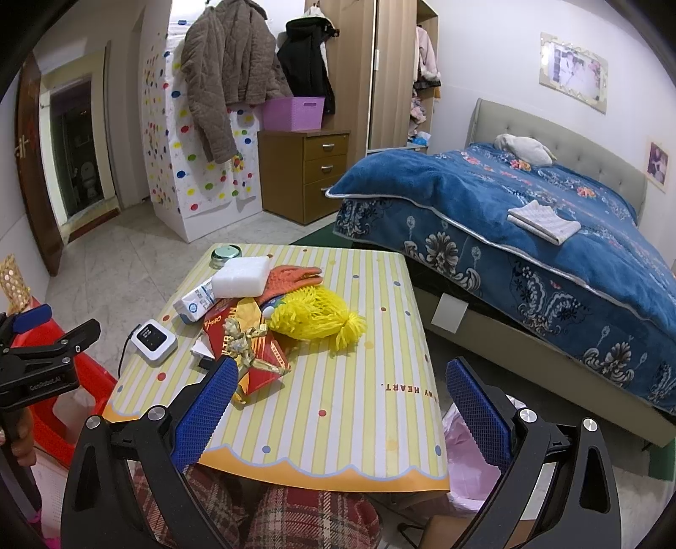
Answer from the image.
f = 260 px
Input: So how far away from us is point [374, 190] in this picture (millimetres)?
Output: 602 mm
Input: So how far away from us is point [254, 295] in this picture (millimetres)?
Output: 325 mm
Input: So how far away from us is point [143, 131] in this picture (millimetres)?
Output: 1262 mm
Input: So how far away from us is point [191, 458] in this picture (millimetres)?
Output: 60 mm
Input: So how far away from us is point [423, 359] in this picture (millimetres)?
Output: 378 mm
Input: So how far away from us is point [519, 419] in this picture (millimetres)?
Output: 62 mm
